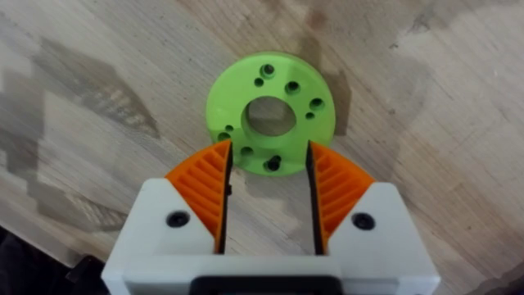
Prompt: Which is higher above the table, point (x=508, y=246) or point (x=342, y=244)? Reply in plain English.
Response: Point (x=342, y=244) is higher.

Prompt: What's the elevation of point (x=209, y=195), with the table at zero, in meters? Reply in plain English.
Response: It's 0.129 metres up.

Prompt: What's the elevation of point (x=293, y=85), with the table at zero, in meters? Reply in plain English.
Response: Its height is 0.018 metres.

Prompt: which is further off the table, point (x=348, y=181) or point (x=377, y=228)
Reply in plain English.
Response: It's point (x=377, y=228).

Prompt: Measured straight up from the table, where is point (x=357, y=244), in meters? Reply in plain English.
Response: Its height is 0.147 metres.

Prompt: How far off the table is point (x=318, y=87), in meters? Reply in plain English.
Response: Its height is 0.026 metres.

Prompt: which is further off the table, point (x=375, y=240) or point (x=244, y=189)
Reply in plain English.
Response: Point (x=375, y=240) is higher.

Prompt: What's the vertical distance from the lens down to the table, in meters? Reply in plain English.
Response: It's 0.213 metres up.

